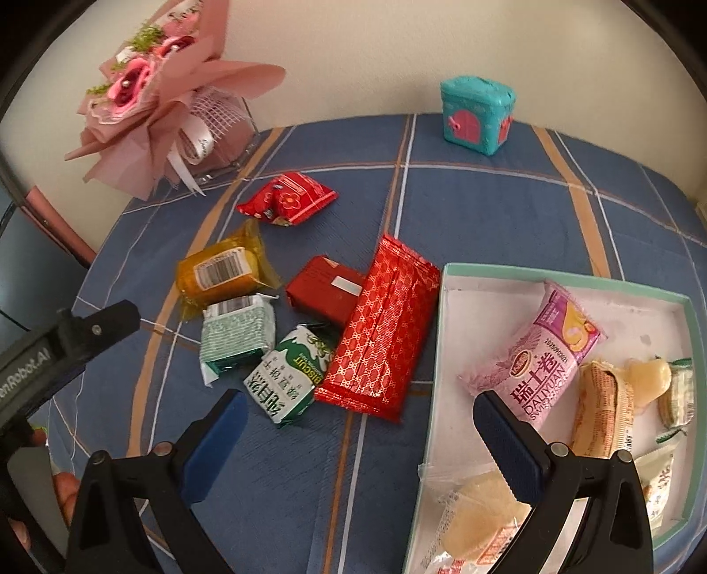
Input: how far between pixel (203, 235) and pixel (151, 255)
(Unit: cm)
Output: I'd say 11.0cm.
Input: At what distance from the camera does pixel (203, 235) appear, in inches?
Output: The depth is 11.3in.
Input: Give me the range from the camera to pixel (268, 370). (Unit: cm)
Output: I'd estimate 17.2cm.
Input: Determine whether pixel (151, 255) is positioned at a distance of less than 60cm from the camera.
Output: Yes.
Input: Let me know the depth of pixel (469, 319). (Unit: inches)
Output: Maybe 7.2in.
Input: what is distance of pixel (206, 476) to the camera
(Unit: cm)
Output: 6.4cm or so.
